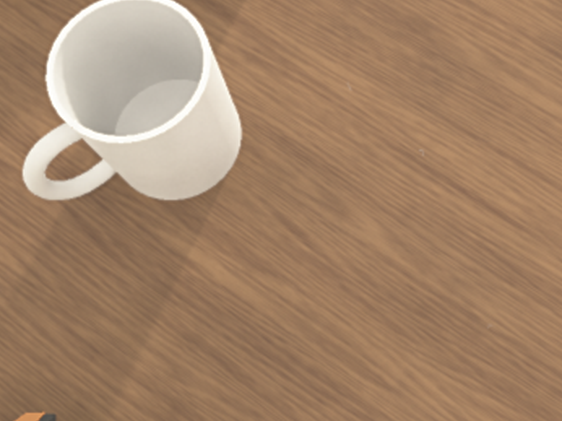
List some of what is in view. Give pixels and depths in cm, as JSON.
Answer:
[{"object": "mug", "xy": [135, 91], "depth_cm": 42.3}]

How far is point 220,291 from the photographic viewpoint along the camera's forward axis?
394mm

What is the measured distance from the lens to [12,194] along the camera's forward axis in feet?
1.384

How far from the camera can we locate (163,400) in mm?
381

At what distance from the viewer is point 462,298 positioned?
0.379 metres

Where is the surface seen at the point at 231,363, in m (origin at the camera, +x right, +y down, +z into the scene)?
(-0.026, 0.081, 0.383)

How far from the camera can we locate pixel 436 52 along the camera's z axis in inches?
16.49

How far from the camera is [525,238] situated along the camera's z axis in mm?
384

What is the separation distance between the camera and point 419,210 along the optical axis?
0.394 metres

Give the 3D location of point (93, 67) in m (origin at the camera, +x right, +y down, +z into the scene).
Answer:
(-0.098, -0.075, 0.375)

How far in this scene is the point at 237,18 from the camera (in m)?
0.439
